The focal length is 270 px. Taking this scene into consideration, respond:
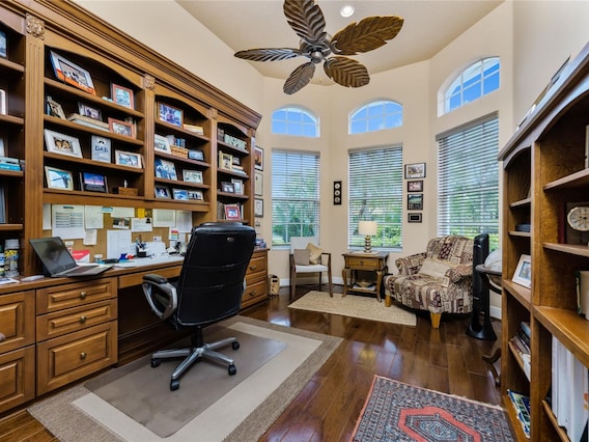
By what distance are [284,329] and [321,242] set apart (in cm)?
226

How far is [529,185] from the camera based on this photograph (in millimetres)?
1771

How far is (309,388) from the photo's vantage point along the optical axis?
6.00 ft

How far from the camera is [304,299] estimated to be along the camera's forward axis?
12.7 feet

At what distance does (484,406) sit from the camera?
65.2 inches

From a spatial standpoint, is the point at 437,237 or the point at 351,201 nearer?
the point at 437,237

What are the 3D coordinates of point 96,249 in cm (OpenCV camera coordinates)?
(-171, 25, 234)

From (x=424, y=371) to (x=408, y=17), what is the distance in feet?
12.1

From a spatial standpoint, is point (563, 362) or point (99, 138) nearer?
point (563, 362)

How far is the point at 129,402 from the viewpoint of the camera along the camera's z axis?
1640 mm

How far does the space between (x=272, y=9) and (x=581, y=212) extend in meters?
3.34

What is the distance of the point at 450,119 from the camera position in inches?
148

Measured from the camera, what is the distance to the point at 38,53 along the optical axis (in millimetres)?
1799

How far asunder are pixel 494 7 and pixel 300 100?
269cm

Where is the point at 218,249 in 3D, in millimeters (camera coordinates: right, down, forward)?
(-483, 181, 1712)

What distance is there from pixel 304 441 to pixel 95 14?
3369 millimetres

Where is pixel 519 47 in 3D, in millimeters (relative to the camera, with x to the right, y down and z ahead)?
(2357, -1824, 2880)

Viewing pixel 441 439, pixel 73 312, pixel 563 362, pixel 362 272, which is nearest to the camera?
pixel 563 362

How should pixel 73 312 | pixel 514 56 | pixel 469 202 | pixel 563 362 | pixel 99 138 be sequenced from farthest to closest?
pixel 469 202 → pixel 514 56 → pixel 99 138 → pixel 73 312 → pixel 563 362

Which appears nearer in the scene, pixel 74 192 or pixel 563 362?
pixel 563 362

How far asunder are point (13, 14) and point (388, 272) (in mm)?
4693

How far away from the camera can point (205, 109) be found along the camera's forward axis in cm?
315

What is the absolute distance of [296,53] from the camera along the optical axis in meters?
2.36
